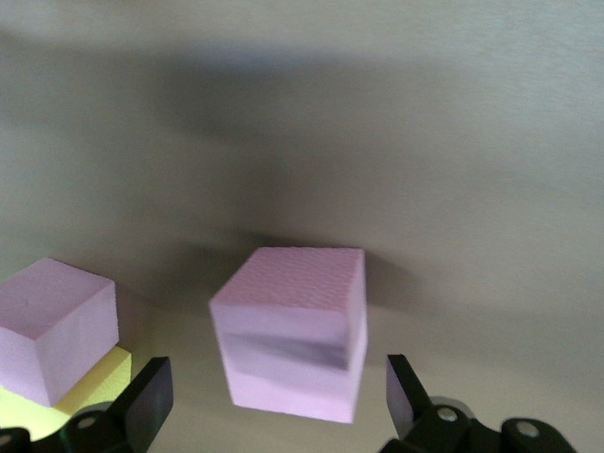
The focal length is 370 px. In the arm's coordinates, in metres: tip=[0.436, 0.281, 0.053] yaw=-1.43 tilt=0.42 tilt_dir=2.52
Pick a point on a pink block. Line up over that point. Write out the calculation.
Pink block: at (293, 329)
Going straight down, the gripper lands at: (280, 360)
Error right in the picture: about 0.008 m
Error up in the picture: about 0.020 m
Picture right, in the arm's axes = (cos(yaw), sin(yaw)) = (cos(-1.43), sin(-1.43)) = (0.140, -0.990)
Picture up, in the arm's axes = (-sin(yaw), cos(yaw)) = (0.990, 0.140)
Move = error right * picture right + error up * picture up = 0.008 * (0.140, -0.990) + 0.020 * (0.990, 0.140) = (0.021, -0.005) m
Goal = tip + move = (0.436, 0.281) + (0.021, -0.005) = (0.457, 0.276) m
Length of the move = sqrt(0.021^2 + (-0.005)^2) = 0.022 m
Lined up already (within 0.02 m)? 0.022 >= 0.02, so no
